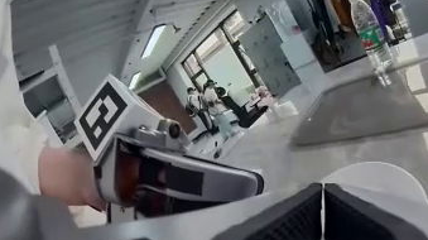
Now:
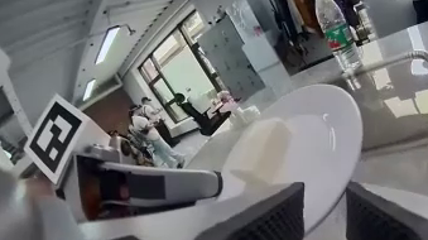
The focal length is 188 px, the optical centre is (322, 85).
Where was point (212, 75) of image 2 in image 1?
[251, 71]
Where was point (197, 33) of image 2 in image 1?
[238, 31]
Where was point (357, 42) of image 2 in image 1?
[392, 41]
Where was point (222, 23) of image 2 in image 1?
[262, 22]
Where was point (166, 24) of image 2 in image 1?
[208, 23]
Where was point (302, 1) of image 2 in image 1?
[339, 1]
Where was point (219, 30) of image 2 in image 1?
[258, 29]
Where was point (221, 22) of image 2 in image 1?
[261, 21]
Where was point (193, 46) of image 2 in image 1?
[234, 43]
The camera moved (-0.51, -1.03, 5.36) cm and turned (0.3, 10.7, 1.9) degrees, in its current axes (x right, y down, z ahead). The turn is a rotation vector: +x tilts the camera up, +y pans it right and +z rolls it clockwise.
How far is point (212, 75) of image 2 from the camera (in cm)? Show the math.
Same point in image 1: (251, 71)
Lens distortion: too large to triangulate
Depth by eye ~ 411.5 cm
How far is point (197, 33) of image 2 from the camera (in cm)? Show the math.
Same point in image 1: (238, 31)
Lens distortion: too large to triangulate
Depth by eye ~ 369.8 cm
